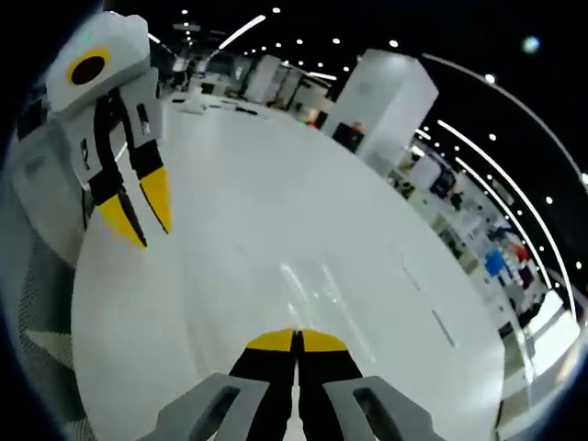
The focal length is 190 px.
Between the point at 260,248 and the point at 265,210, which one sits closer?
the point at 260,248

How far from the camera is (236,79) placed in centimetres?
350.7

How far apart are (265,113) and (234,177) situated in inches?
38.79

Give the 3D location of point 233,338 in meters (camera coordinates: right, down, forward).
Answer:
(-0.059, 0.100, 0.162)

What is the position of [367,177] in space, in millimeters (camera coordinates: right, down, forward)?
(346, -273, 858)

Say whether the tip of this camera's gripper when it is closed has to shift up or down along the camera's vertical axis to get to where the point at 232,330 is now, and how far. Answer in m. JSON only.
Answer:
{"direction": "down", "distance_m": 0.038}

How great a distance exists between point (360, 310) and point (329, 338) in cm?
18.9

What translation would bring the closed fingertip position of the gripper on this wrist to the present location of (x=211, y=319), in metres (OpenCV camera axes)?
(-0.092, 0.027, 0.038)

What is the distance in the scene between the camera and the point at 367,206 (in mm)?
567

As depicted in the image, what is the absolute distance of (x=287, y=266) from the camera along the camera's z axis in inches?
10.20

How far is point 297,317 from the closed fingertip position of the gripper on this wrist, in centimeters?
9.2

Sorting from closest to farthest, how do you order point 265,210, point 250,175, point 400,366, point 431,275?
1. point 400,366
2. point 265,210
3. point 250,175
4. point 431,275

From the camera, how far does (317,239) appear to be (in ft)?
1.094

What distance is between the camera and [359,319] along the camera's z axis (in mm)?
244

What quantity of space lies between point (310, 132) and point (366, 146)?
1.348 m

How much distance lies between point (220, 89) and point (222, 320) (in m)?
5.009

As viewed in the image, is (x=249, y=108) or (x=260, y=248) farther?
(x=249, y=108)

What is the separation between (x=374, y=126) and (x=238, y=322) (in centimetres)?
249.5

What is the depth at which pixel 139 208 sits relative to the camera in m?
0.209

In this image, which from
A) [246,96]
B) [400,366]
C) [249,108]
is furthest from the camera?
[246,96]

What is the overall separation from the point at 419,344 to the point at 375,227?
0.314m

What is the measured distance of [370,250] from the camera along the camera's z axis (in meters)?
0.387

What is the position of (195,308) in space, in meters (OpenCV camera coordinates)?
(-0.099, 0.073, 0.166)

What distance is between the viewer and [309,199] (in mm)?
424

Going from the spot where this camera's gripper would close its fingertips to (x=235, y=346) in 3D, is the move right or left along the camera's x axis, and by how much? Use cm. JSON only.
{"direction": "left", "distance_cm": 6.7}

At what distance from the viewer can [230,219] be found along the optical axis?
10.92 inches

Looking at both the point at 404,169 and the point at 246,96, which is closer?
the point at 404,169
